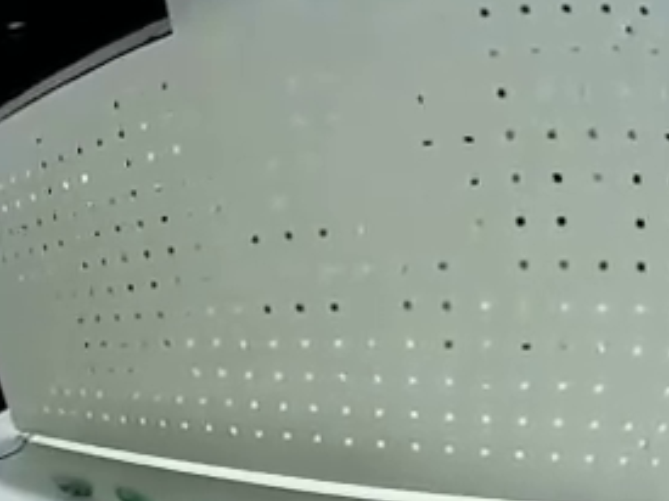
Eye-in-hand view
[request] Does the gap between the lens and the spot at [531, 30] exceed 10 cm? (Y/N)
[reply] Y
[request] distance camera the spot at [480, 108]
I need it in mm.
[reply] 300 mm
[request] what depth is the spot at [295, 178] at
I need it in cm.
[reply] 34.7 cm
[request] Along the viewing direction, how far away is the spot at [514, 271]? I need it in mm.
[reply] 309 mm
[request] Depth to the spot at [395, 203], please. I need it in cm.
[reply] 32.8 cm
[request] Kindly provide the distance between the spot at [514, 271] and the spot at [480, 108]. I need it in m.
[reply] 0.100 m
